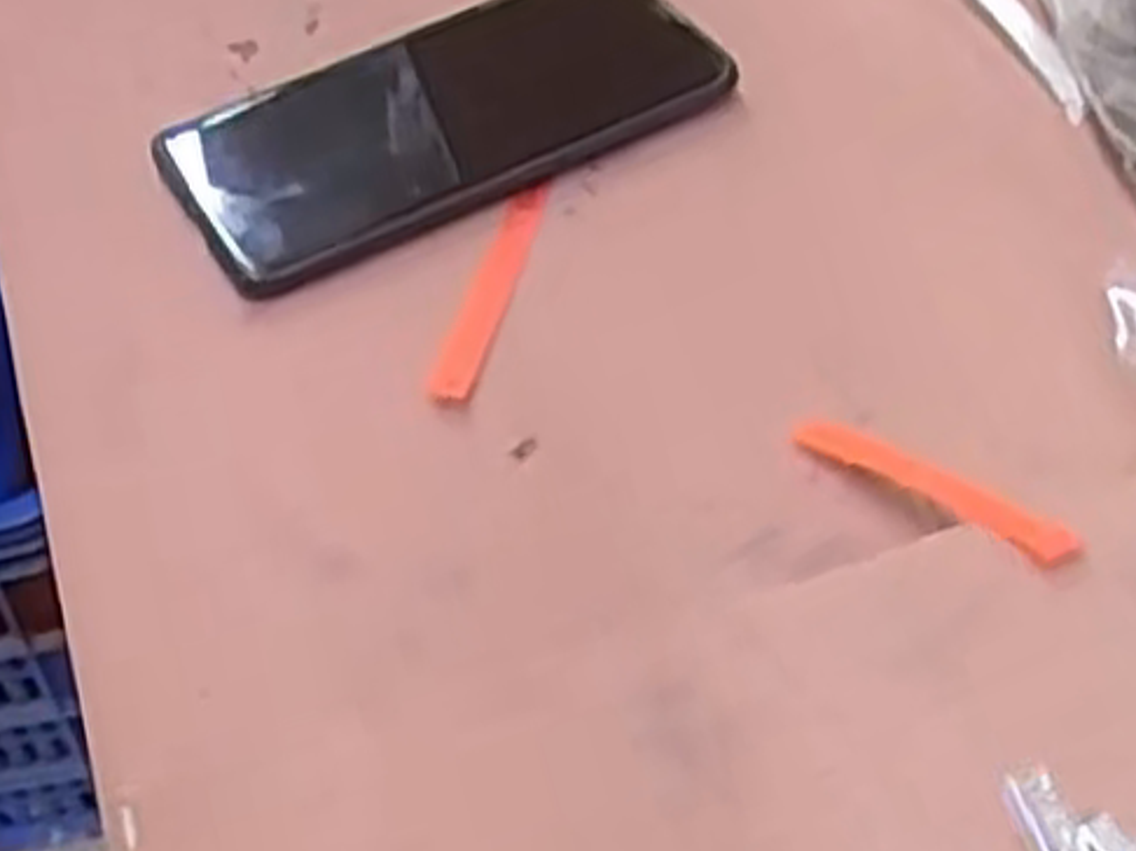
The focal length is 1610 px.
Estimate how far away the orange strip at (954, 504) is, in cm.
36.7
